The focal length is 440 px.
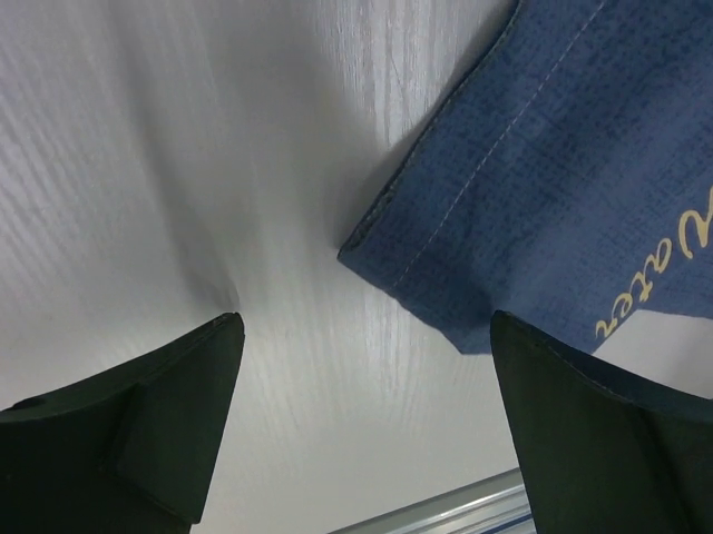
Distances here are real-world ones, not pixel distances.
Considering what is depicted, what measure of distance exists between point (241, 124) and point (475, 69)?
0.066 m

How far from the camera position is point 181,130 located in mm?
108

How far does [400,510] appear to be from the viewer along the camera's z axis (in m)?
0.286

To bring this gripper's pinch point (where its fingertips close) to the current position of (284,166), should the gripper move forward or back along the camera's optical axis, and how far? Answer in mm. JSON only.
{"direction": "back", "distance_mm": 28}

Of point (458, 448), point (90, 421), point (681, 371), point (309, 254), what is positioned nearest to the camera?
point (90, 421)

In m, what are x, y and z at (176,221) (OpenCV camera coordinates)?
(-0.052, -0.013, 0.121)

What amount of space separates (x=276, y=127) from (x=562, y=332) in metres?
0.164

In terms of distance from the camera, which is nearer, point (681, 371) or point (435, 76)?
point (435, 76)

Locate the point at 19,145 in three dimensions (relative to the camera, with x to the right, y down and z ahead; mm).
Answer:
(-79, -28, 99)

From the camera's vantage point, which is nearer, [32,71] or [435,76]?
[32,71]

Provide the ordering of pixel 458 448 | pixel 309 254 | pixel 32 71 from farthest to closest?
pixel 458 448, pixel 309 254, pixel 32 71

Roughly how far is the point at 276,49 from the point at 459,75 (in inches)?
1.99

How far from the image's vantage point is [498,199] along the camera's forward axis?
0.145m

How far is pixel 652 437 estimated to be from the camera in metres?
0.064

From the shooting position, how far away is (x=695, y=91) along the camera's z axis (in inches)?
5.83

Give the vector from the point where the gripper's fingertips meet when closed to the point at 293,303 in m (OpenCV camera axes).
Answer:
(-0.025, -0.007, 0.002)

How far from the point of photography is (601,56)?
13.0 cm

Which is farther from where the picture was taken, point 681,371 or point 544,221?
point 681,371

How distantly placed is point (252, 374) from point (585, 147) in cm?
14.5

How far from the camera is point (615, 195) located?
165 millimetres

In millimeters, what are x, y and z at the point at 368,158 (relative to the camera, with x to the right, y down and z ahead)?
(2, -32, 128)

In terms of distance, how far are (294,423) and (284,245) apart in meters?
0.095

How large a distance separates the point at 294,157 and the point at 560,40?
83 millimetres

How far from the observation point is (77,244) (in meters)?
0.117

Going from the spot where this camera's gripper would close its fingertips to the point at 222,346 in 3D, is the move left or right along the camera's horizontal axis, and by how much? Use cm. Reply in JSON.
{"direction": "left", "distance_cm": 4.2}

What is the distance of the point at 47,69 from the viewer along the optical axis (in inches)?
3.65

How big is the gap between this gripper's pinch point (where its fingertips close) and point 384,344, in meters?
0.033
